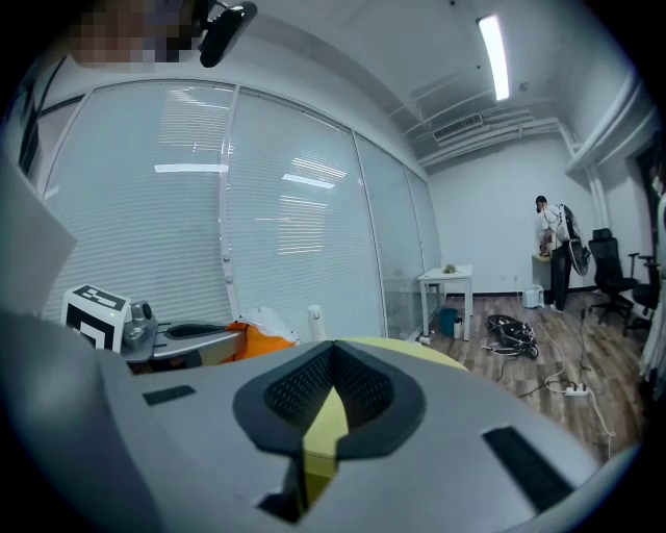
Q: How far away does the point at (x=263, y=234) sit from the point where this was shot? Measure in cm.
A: 74.2 centimetres
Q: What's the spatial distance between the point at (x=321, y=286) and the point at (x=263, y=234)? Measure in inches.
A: 17.3 inches
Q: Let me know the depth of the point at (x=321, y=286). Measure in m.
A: 0.930 metres
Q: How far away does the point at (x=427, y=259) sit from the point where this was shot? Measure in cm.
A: 210.5 centimetres
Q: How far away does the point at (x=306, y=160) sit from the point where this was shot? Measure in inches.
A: 37.1 inches
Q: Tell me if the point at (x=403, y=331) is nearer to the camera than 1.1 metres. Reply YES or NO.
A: NO
